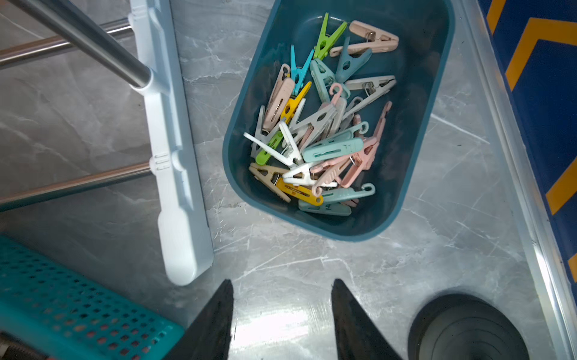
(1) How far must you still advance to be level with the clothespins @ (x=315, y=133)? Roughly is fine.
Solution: 6 inches
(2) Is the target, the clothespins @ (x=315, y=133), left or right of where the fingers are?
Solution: right
